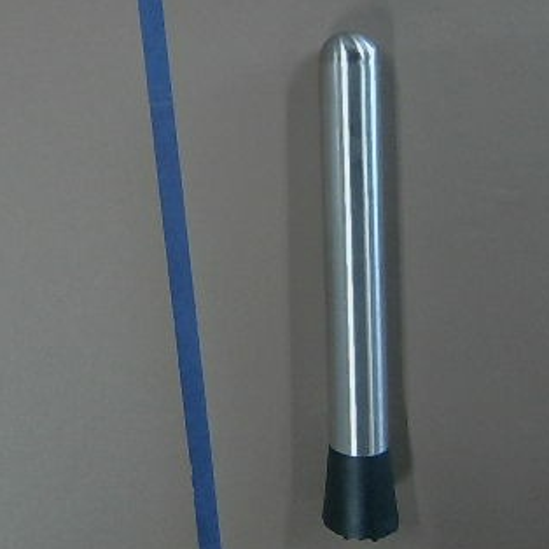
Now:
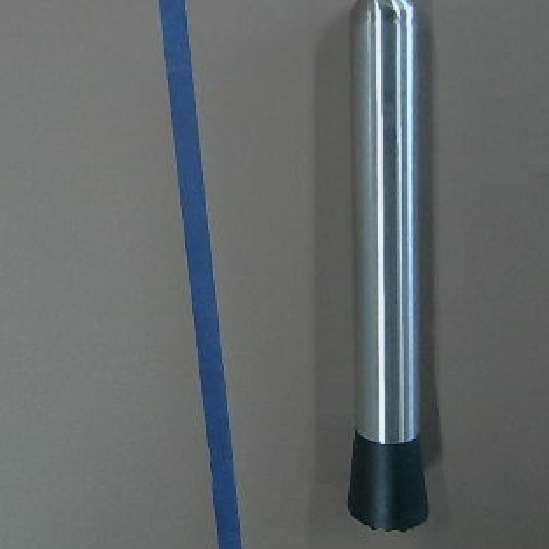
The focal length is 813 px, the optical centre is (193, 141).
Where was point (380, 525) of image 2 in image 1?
[353, 535]
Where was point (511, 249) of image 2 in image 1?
[471, 272]
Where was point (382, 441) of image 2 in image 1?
[353, 454]
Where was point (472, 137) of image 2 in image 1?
[433, 168]
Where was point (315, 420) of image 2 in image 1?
[290, 436]
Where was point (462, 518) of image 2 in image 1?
[430, 530]
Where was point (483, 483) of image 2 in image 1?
[449, 496]
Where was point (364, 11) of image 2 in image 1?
[331, 52]
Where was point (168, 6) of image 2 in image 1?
[151, 47]
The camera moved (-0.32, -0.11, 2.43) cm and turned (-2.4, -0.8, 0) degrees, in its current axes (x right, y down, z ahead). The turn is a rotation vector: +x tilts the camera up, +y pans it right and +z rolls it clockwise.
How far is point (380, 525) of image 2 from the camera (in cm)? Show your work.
In image 1: (353, 535)
Lens distortion: small
Without the rotation = (353, 535) rotated by (2.4, 0.8, 0) degrees = (362, 495)
Disparity in y = 495 − 525 = -30 px
Pixels from centre = 495 − 141 = 354 px
Depth = (focal length × move down − pixels from centre × move ahead) / disparity = (813 × (-0.11) − 354 × 2.43) / (-30) = (-89.43 − 860.22) / (-30) = -949.65 / (-30) = 31.7 cm
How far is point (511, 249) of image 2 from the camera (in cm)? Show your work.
In image 1: (471, 272)
Lens distortion: small
Without the rotation = (471, 272) rotated by (2.4, 0.8, 0) degrees = (482, 238)
Disparity in x = 482 − 511 = -29 px
Pixels from centre = 482 − 193 = 289 px
Depth = (focal length × move right − pixels from centre × move ahead) / disparity = (813 × (-0.32) − 289 × 2.43) / (-29) = (-260.16 − 702.27) / (-29) = -962.43 / (-29) = 33.2 cm
